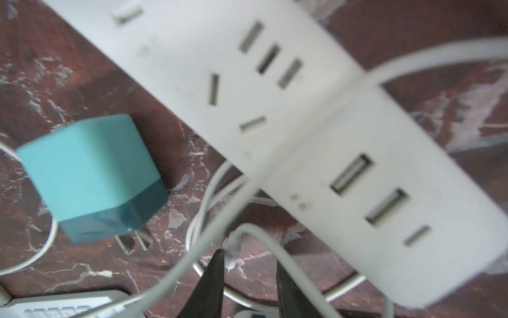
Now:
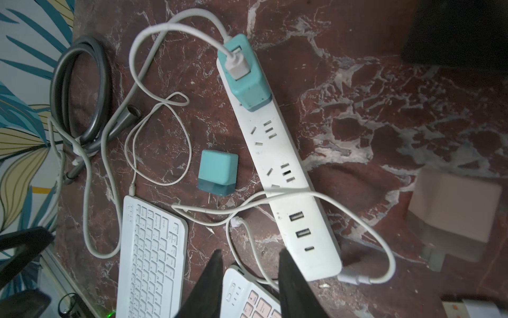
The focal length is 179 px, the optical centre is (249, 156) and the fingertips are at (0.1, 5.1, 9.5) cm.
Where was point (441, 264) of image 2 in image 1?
out of view
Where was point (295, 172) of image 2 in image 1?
[297, 47]
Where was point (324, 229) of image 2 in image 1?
[442, 161]
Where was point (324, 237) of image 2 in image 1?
[449, 185]
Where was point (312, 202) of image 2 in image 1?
[383, 102]
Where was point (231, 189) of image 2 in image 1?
[157, 193]
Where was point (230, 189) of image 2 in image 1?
[156, 196]
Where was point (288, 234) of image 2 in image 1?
[347, 232]
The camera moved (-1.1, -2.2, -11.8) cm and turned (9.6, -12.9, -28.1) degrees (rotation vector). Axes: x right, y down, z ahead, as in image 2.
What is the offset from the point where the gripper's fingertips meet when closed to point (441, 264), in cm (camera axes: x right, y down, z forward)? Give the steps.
Same point in image 1: out of view, so can't triangulate
Estimated depth ~ 11.7 cm
Right of the camera ~ 12.6 cm
Down from the camera ~ 6.6 cm
From the fingertips = (right, down, depth) - fingertips = (12.6, 6.6, 11.7) - (0.1, 5.1, 9.5) = (12.5, 1.5, 2.2) cm
If I closed now, would that point be between the fingertips? no
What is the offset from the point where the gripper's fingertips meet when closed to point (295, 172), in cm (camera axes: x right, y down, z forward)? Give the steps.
Same point in image 1: (297, 47)
Lens distortion: small
Corrected for the turn = (297, 47) rotated by (-9.6, 12.9, 28.1) degrees = (379, 119)
Shift in x = 379 - 295 = 84 px
Pixels from centre = 379 - 249 = 130 px
Depth = (focal length * move right - pixels from centre * move ahead) / shift = (179 * (-1.1) - 130 * (-11.8)) / 84 = (-196.9 - (-1534)) / 84 = 1337.1 / 84 = 15.9 cm
Right of the camera = (x - centre x) * depth / focal length = (295 - 249) * 15.9 / 179 = 4.1 cm
Down from the camera = (y - centre y) * depth / focal length = (172 - 156) * 15.9 / 179 = 1.4 cm
From the fingertips = (right, down, depth) - fingertips = (4.1, 1.4, 15.9) - (0.1, 5.1, 9.5) = (4.0, -3.7, 6.4) cm
If I closed now, would that point be between the fingertips? no
